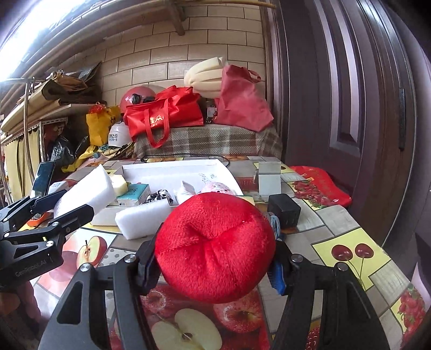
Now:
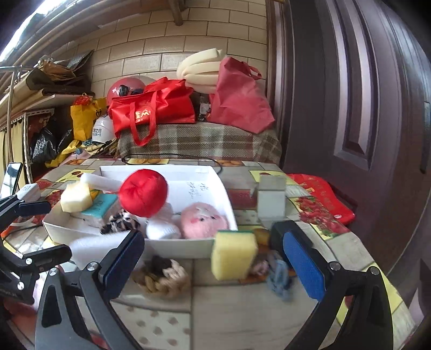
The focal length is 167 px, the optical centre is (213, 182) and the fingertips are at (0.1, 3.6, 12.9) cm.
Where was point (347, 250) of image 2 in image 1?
[334, 217]
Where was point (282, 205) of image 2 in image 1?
[279, 186]
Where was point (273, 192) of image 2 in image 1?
[270, 175]
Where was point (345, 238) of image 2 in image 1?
[333, 209]
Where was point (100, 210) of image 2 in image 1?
[135, 194]
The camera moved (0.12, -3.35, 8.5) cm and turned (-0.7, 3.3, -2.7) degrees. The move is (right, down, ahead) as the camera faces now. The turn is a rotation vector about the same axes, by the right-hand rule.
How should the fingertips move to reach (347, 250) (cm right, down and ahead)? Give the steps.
Same point in image 1: (334, 217)
Lens distortion: too large to triangulate
Estimated depth: about 18.6 cm
Right of the camera: about 21.5 cm
Down from the camera: about 10.9 cm
From the fingertips = (right, down, depth) - fingertips = (21.5, 10.9, 18.6) - (0.1, 3.6, 12.9) = (21.4, 7.3, 5.7) cm
Would the fingertips close on that exact spot? no
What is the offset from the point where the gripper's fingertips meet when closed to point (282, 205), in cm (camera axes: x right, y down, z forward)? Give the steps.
Same point in image 1: (279, 186)
Lens distortion: too large to triangulate
Estimated depth: about 29.6 cm
Right of the camera: about 13.0 cm
Down from the camera: about 4.4 cm
From the fingertips = (right, down, depth) - fingertips = (13.0, 4.4, 29.6) - (0.1, 3.6, 12.9) = (12.9, 0.8, 16.7) cm
Would the fingertips close on that exact spot? no
